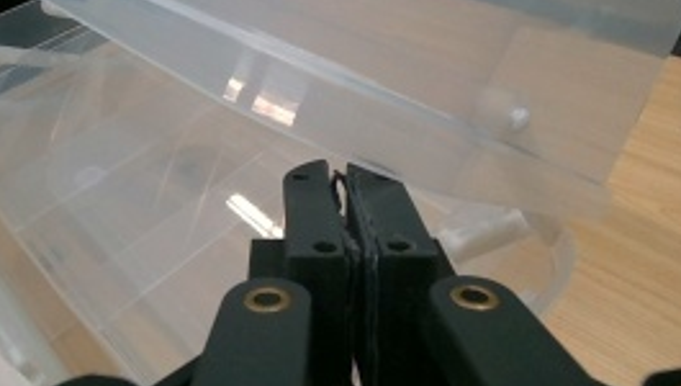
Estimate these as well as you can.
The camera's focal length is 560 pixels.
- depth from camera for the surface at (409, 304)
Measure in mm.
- The surface at (409, 304) sits about 78 mm away.
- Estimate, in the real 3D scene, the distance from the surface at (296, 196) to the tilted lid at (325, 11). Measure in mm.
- I get 36 mm.
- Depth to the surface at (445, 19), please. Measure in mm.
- It's roughly 99 mm from the lens.
